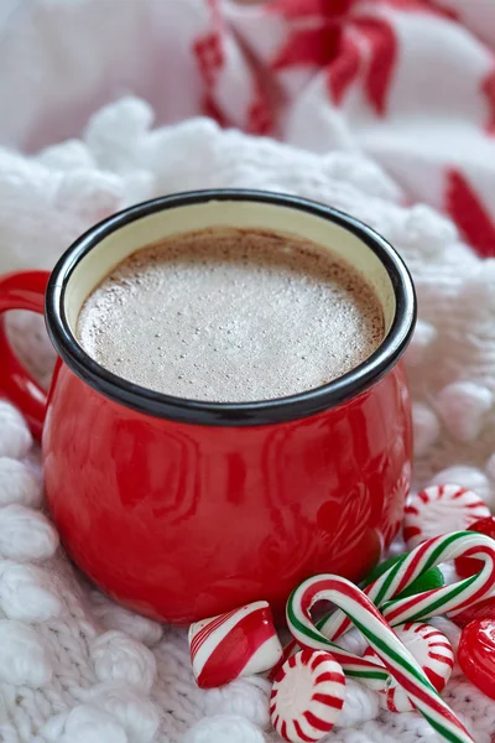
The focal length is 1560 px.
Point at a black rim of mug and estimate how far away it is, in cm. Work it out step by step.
Pixel: (232, 410)
Endpoints: (46, 321), (412, 326)
Size in pixels = √((412 − 46)² + (326 − 321)²) = 366 px
Actual size ≈ 8.4 cm
Depth = focal length × actual size ÷ size in pixels = 1560 × 8.4 ÷ 366 = 35.8 cm
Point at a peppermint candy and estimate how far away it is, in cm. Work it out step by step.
Pixel: (234, 645)
Endpoints: (193, 666), (272, 625)
Size in pixels = √((272 − 193)² + (666 − 625)²) = 89 px
Actual size ≈ 2.1 cm
Depth = focal length × actual size ÷ size in pixels = 1560 × 2.1 ÷ 89 = 36.8 cm
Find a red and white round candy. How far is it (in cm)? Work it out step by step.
Pixel: (426, 658)
Endpoints: (387, 708), (438, 629)
Size in pixels = √((438 − 387)² + (708 − 629)²) = 94 px
Actual size ≈ 2.3 cm
Depth = focal length × actual size ÷ size in pixels = 1560 × 2.3 ÷ 94 = 38.2 cm
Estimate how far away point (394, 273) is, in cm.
39.0
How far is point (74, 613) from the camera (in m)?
0.384
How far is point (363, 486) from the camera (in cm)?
37.6
